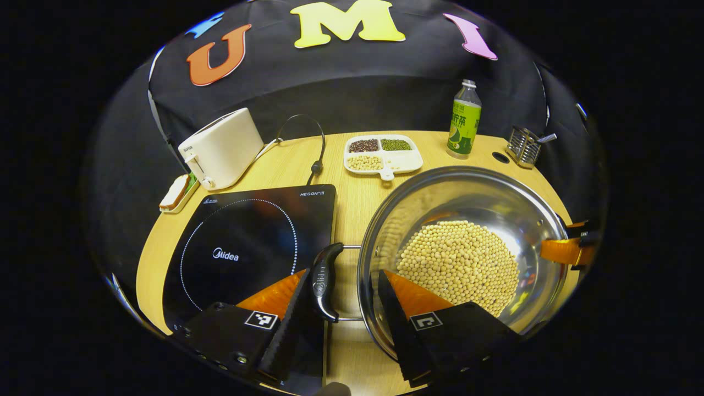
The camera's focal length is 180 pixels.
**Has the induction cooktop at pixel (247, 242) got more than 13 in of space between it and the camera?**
Nope.

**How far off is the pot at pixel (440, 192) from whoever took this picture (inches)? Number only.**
7.3

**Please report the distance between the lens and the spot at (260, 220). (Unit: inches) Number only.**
7.9

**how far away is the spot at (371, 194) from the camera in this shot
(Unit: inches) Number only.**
10.8

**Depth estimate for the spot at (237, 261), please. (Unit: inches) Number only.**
6.2

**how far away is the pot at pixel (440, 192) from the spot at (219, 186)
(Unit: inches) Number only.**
16.8

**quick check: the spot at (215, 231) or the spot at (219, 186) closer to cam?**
spot at (215, 231)

